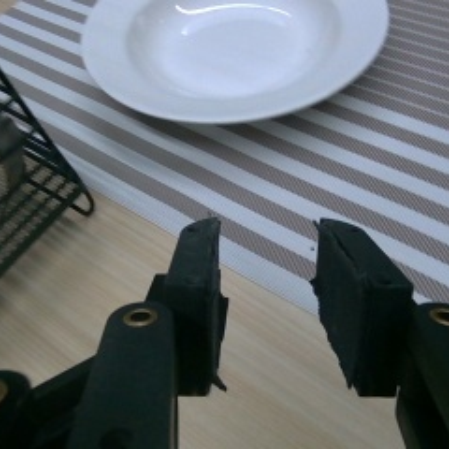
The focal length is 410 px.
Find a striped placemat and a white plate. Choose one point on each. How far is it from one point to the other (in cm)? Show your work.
Striped placemat: pixel (416, 158), depth ~ 24.5 cm
White plate: pixel (202, 60), depth ~ 29.9 cm
Difference across the image ~ 15.5 cm
Depth difference = 29.9 - 24.5 = 5.4 cm
Straight-line distance = sqrt(difference across the image**2 + depth difference**2) = sqrt(15.5**2 + 5.4**2) = 16.4 cm
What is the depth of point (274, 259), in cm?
21.9
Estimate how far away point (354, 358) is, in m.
0.078
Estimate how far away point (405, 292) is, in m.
0.072
